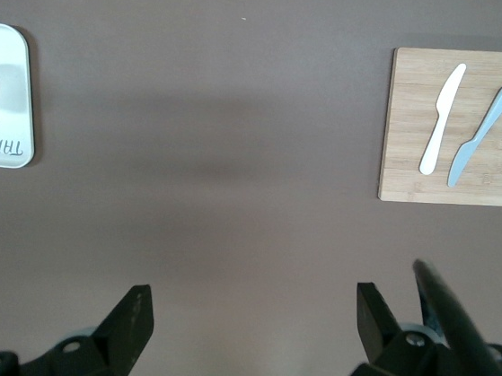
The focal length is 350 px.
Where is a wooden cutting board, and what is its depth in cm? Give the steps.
Location: (501, 176)
Edge pixels: (470, 203), (477, 51)
Apparent span = √((477 - 470)² + (203 - 51)²) = 152 px
Actual span ≈ 23.8 cm
Distance from the camera = focal length × actual span / apparent span = 350 × 23.8 / 152 = 54.8 cm
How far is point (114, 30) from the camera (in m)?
0.517
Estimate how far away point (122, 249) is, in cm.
59.7
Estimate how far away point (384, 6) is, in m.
0.507
